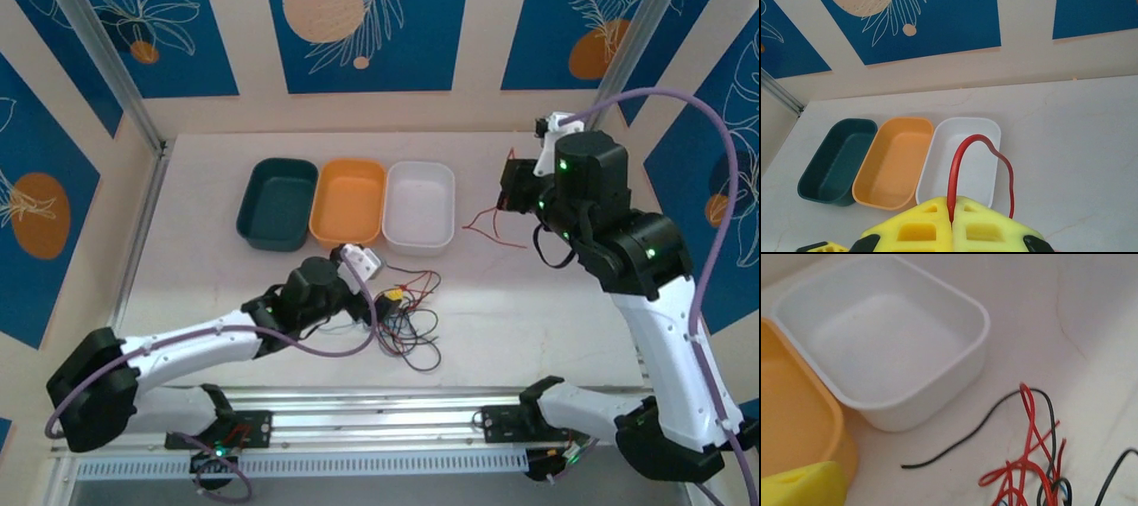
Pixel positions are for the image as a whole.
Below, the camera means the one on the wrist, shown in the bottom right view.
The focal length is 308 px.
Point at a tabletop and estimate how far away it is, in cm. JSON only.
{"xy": [1132, 331], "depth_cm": 37.1}
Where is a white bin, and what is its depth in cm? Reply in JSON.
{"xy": [890, 339], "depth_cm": 38.6}
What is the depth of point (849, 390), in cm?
33.3
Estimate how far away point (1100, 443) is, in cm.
28.1
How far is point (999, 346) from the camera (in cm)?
37.1
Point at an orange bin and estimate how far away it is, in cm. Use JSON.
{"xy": [778, 410], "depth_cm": 32.4}
